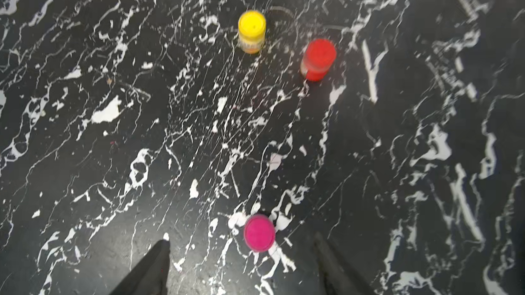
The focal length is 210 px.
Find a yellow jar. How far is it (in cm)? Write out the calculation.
Pixel: (251, 24)
Edge pixels: (238, 32), (265, 32)
Apparent span = 265 - 238 = 27 px
Actual span ≈ 3.1 cm
Distance from the camera = focal length · actual span / apparent span = 210 · 3.1 / 27 = 24.1 cm
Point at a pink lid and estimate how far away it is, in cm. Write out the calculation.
Pixel: (259, 231)
Edge pixels: (243, 233), (275, 233)
Apparent span = 275 - 243 = 32 px
Actual span ≈ 3.2 cm
Distance from the camera = focal length · actual span / apparent span = 210 · 3.2 / 32 = 21.0 cm
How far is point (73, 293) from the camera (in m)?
0.22
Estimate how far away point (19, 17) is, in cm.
30.6
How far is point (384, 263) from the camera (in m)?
0.22
